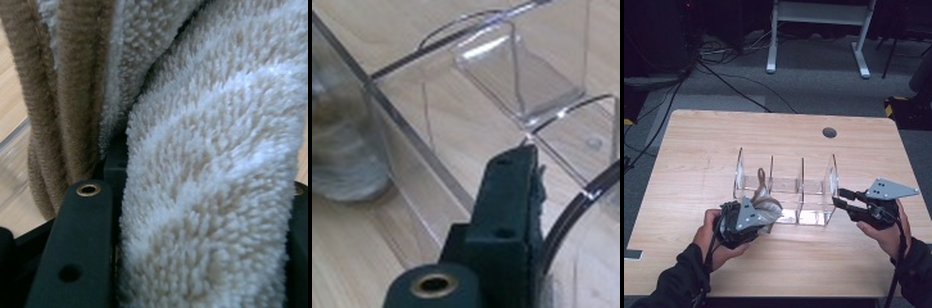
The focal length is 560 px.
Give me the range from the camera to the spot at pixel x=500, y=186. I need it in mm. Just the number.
92
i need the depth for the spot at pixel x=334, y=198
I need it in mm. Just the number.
290
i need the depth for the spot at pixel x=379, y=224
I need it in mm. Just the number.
277
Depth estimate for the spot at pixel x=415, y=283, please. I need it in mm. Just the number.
72
